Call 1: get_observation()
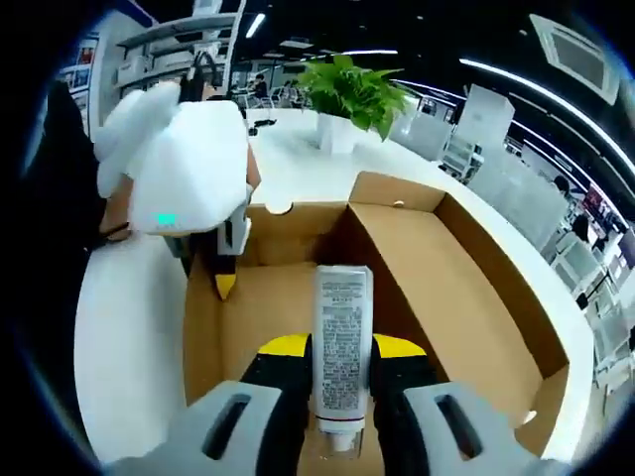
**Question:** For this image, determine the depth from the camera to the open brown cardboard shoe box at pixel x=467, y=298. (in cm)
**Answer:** 16.6

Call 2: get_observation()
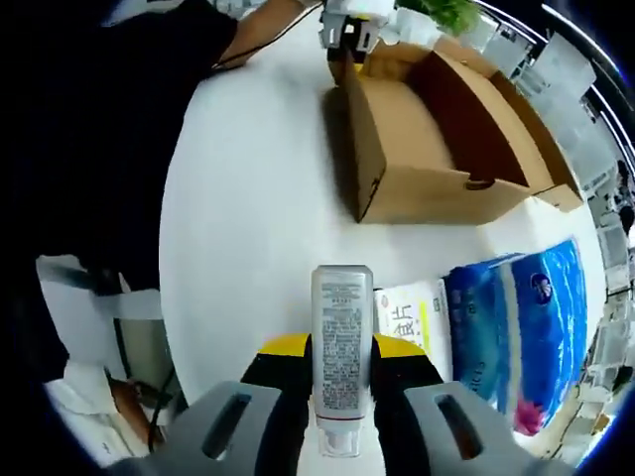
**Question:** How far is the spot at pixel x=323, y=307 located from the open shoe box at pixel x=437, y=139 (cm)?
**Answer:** 27.5

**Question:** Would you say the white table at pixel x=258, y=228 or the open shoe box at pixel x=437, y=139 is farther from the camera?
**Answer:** open shoe box

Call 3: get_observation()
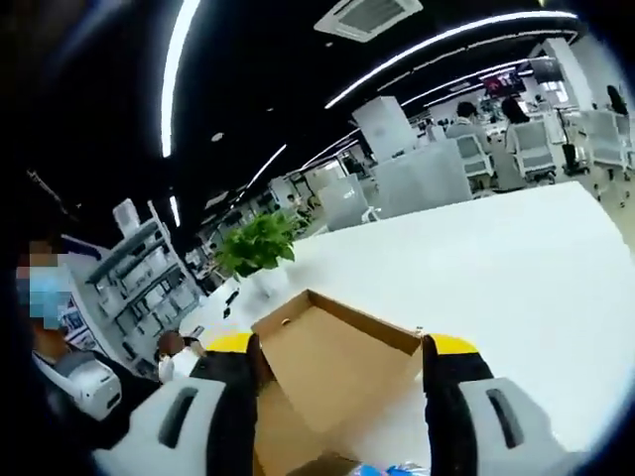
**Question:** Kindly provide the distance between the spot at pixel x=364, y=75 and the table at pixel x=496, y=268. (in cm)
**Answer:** 385.0

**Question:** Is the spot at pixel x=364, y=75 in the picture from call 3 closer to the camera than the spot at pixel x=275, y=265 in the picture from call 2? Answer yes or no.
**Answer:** No

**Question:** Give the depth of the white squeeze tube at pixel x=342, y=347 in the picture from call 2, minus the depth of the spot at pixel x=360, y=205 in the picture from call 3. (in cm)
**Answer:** -164.9

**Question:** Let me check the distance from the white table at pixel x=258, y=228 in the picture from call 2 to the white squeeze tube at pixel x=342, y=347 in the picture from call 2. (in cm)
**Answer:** 13.9

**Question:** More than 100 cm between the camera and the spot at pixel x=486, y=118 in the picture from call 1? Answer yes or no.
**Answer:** Yes

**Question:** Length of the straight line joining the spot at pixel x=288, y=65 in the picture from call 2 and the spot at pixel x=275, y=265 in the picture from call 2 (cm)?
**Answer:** 37.0

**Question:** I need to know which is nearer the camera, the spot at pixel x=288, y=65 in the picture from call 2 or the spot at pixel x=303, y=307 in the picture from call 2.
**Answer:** spot at pixel x=303, y=307 in the picture from call 2

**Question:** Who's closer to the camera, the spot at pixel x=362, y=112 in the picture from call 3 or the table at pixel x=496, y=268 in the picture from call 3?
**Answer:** table at pixel x=496, y=268 in the picture from call 3

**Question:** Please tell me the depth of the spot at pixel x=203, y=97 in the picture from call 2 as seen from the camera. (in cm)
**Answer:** 24.9

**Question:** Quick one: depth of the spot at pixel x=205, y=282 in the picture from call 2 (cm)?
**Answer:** 16.8

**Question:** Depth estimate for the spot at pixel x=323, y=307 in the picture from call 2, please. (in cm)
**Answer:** 9.3

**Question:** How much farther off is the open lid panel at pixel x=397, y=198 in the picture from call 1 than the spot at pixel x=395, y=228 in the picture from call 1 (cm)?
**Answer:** 3.7

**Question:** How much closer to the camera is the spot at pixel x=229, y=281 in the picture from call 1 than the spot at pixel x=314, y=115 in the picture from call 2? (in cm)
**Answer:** 5.1

